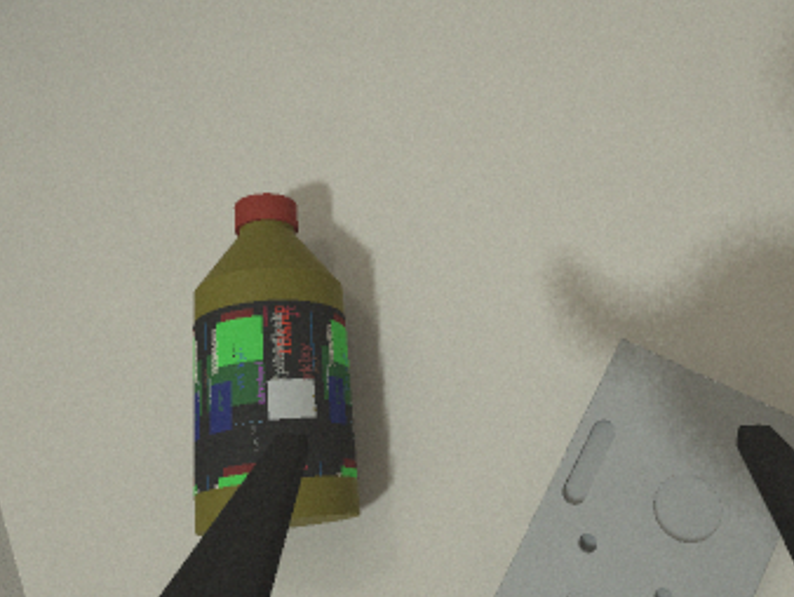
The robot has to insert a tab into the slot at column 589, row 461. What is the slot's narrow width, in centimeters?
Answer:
1.0 cm.
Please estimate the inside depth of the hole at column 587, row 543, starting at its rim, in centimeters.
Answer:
0.7 cm.
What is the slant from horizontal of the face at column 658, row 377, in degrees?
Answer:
0 deg.
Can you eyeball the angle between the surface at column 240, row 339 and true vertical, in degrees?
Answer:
84 deg.
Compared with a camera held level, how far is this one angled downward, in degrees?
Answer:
64 deg.
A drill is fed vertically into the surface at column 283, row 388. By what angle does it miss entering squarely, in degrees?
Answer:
35 deg.
